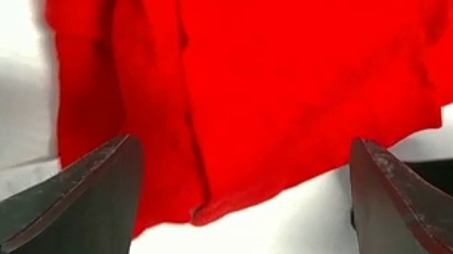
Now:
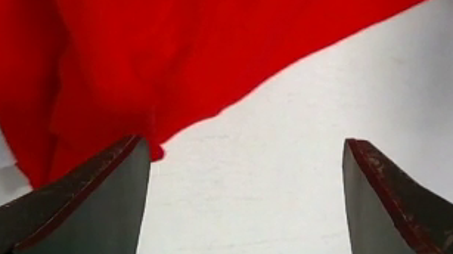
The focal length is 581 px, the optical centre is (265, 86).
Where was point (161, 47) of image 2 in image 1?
[202, 129]
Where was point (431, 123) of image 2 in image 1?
hidden
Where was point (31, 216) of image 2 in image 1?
on the gripper
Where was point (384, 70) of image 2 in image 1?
hidden
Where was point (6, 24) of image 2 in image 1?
[82, 100]
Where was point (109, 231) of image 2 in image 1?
on the gripper
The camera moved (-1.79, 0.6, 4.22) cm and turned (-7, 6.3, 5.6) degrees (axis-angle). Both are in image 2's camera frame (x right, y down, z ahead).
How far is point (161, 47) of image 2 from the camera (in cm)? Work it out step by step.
Same point in image 1: (202, 129)
Lens distortion: small
With the camera's turn undone = (202, 129) rotated by (7, -6.3, -5.6) degrees = (138, 67)
Parallax in x = 138 − 161 = -23 px
Pixels from centre = 138 − 265 = -127 px
Depth = (focal length × move right − pixels from centre × move ahead) ÷ parallax = (581 × (-1.79) − (-127) × 4.22) ÷ (-23) = (-1039.99 − (-535.94)) ÷ (-23) = -504.05 ÷ (-23) = 21.9 cm
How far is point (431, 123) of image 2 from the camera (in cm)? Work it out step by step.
Same point in image 1: hidden, so can't triangulate
Depth ≈ 39.8 cm
